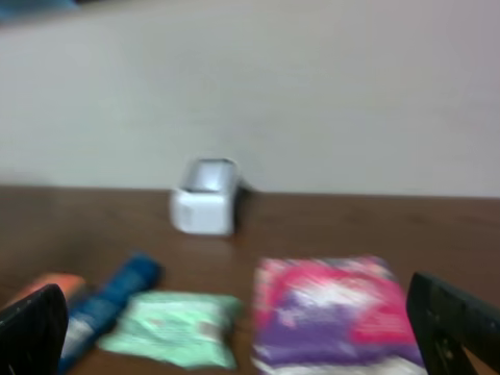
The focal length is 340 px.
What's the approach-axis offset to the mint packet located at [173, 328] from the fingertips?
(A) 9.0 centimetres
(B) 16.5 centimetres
B
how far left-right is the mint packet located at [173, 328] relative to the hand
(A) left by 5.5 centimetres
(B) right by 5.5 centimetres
A
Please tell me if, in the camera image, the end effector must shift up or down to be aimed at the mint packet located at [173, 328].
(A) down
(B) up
A
